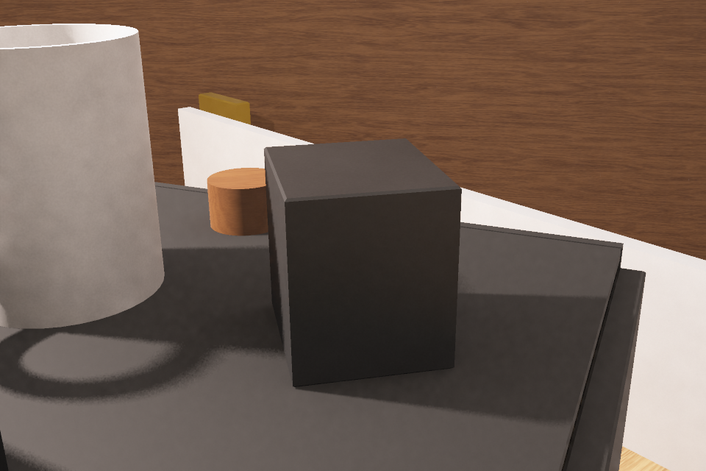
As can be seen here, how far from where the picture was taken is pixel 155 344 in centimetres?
27.5

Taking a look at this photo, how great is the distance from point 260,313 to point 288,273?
0.224 ft

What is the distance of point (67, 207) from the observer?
274 mm

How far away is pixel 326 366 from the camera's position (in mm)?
247

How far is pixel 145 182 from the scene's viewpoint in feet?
0.988

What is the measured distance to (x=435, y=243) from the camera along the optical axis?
239 mm

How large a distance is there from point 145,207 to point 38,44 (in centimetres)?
8.6

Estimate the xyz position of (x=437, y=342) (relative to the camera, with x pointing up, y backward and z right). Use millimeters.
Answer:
(-35, -252, 27)

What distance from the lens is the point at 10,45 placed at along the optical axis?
31.6cm

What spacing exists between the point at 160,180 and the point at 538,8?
132.1cm

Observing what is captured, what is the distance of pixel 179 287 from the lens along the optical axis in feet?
1.048

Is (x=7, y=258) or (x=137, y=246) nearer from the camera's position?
(x=7, y=258)

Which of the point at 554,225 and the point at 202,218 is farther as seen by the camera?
the point at 554,225

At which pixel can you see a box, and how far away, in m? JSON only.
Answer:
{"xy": [362, 259], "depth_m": 0.236}

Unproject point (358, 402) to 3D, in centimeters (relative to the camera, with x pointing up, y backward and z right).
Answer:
(-5.1, -24.0, 0.2)

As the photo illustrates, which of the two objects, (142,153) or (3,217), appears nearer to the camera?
(3,217)

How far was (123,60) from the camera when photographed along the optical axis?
27.8 cm

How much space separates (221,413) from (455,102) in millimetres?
2145
